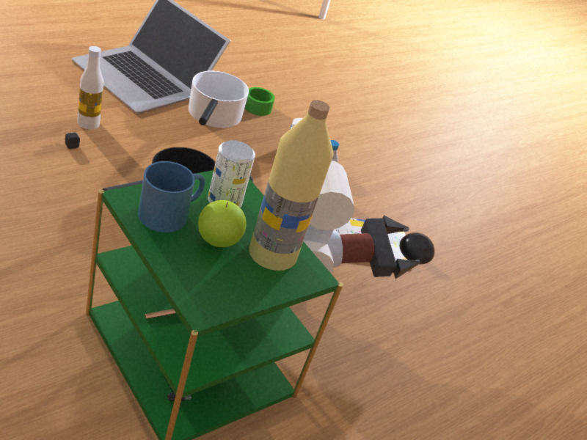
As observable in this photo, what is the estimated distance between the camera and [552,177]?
7.980ft

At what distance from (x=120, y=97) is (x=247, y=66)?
536 millimetres

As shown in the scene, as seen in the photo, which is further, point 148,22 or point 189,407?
point 148,22

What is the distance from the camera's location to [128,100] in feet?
6.953

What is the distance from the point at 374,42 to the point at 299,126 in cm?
191.8

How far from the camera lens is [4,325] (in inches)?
56.00

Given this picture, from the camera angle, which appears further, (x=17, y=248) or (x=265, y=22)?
(x=265, y=22)

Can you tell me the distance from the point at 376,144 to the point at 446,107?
46.9 cm

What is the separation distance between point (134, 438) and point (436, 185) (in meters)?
1.264

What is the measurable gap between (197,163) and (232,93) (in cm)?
43.7

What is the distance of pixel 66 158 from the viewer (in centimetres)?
186.3

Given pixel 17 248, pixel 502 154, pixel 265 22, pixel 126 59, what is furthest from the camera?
pixel 265 22

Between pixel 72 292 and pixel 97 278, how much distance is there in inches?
2.75

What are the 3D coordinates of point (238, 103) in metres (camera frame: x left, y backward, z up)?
(0.161, -2.123, 0.343)

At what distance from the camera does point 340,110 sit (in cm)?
241.5

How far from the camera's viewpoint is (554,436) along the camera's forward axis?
1.560 m

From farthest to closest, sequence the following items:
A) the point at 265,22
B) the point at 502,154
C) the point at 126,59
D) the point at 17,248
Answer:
1. the point at 265,22
2. the point at 502,154
3. the point at 126,59
4. the point at 17,248

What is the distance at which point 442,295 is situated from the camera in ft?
5.986

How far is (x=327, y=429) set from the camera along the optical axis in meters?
1.427

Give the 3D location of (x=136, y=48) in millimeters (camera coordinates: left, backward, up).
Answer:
(514, -2349, 559)

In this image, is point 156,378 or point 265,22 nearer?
point 156,378

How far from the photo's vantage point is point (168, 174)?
4.189 ft

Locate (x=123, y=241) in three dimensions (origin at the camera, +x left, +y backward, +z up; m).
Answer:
(0.397, -1.683, -0.051)
